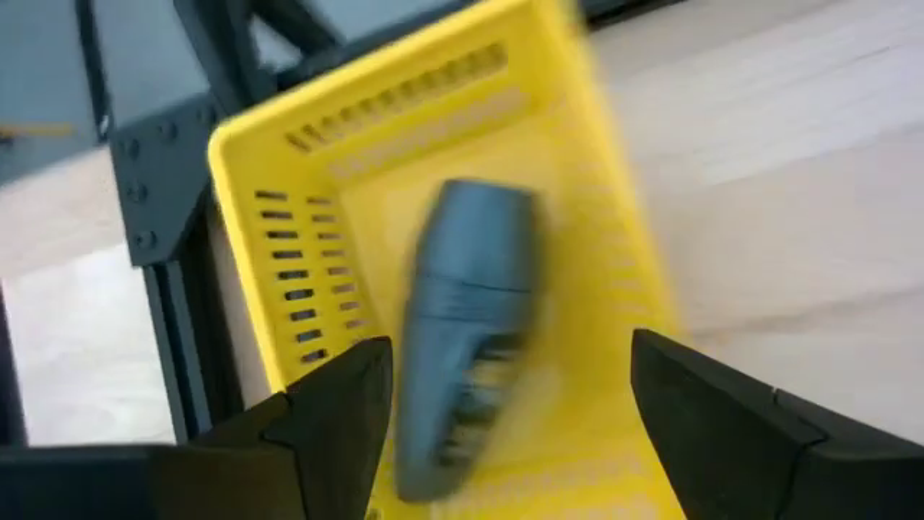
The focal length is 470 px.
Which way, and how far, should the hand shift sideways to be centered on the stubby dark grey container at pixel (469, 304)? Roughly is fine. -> 1 centimetre to the left, roughly.
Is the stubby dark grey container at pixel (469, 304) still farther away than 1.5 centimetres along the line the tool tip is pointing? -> yes
